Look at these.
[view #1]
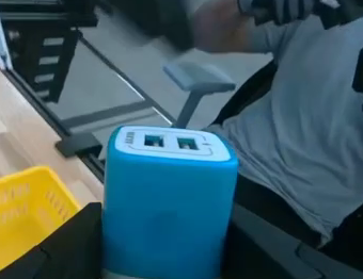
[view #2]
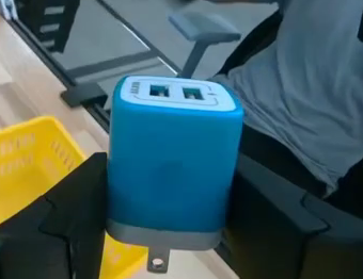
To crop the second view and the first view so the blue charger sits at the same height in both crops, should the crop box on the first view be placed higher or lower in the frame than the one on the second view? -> lower
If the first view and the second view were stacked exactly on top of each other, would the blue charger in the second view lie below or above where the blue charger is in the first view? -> above
